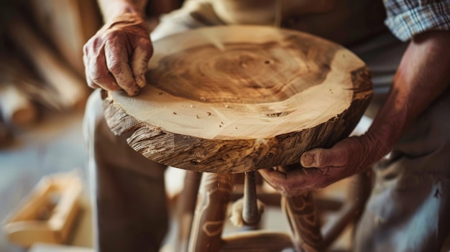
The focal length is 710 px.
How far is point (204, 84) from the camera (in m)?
1.023
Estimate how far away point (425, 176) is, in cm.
111.7
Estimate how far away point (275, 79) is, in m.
1.041
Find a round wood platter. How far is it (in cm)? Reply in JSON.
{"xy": [241, 98], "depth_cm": 98.3}
